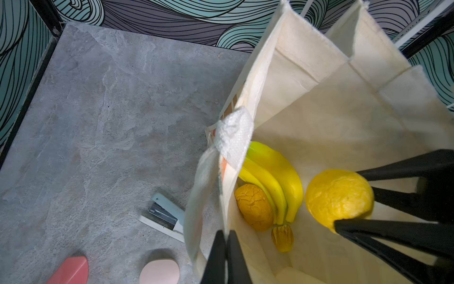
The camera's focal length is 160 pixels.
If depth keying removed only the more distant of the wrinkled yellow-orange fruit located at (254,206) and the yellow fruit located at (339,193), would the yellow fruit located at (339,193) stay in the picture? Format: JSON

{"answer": "yes"}

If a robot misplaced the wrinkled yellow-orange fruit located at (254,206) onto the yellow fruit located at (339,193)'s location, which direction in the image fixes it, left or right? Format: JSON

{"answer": "left"}

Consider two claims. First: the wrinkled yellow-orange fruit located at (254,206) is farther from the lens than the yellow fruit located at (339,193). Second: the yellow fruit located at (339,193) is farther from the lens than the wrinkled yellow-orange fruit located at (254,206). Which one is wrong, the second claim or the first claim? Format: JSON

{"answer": "the second claim"}

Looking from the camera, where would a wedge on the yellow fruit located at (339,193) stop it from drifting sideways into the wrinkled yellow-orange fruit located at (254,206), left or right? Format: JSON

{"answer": "left"}

